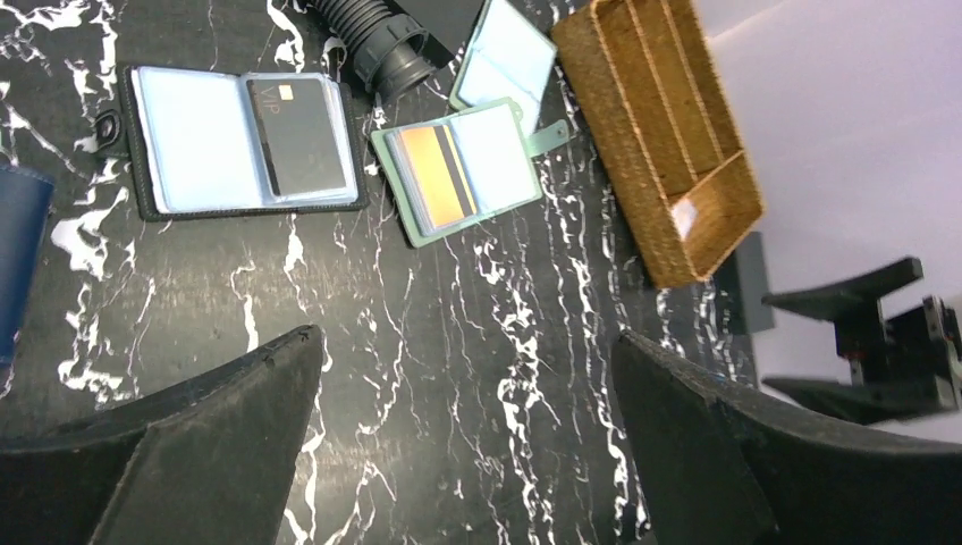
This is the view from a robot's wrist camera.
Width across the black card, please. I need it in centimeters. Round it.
5 cm
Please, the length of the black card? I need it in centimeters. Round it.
9 cm
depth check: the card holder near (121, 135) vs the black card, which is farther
the black card
